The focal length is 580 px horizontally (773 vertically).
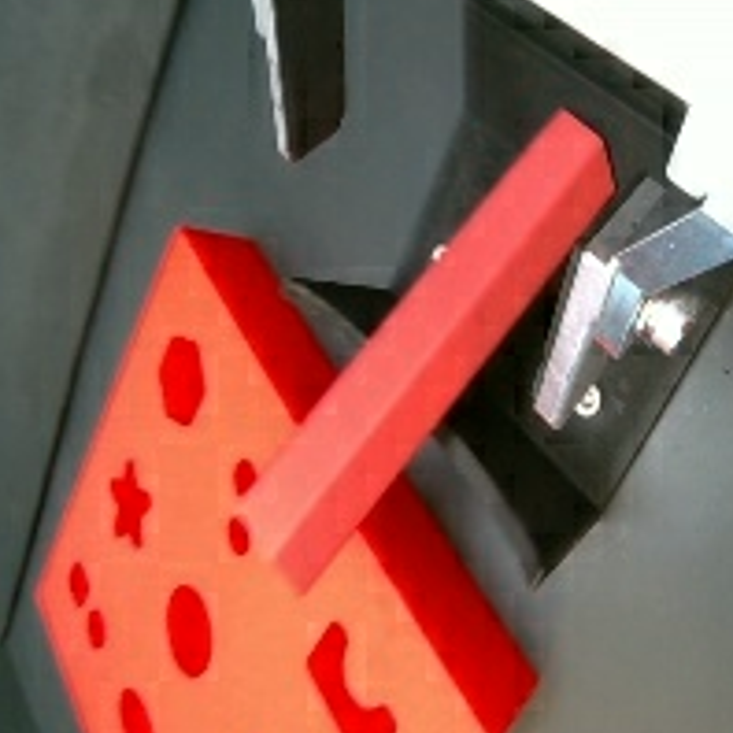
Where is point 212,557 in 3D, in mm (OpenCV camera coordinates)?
(-74, 69, 284)

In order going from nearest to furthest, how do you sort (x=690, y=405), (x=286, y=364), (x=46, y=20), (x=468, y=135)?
(x=690, y=405) < (x=468, y=135) < (x=286, y=364) < (x=46, y=20)

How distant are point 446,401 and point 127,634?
236mm

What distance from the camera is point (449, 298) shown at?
18.4 centimetres

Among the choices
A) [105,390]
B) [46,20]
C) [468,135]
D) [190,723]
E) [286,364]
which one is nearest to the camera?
[468,135]

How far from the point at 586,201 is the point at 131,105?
30.1cm

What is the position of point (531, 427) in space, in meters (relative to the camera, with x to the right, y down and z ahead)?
(0.067, 0.019, 0.234)

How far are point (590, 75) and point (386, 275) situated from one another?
11.9 cm

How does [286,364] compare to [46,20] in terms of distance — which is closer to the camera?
[286,364]

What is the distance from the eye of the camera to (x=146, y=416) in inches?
12.34

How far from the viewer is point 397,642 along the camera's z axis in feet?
0.733

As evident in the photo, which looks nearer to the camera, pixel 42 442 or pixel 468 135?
pixel 468 135

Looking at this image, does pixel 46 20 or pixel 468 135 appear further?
pixel 46 20

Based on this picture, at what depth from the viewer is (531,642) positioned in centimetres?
24.3

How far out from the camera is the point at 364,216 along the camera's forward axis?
0.946 ft

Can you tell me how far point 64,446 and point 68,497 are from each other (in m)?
0.030

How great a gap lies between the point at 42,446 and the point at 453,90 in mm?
378

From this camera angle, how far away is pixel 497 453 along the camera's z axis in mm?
206

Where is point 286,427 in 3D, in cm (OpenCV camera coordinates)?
(-3.4, 2.0, 25.4)

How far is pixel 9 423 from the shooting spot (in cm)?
44.6

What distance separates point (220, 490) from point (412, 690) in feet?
0.382

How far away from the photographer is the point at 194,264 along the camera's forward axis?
11.34 inches

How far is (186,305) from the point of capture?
0.956 feet
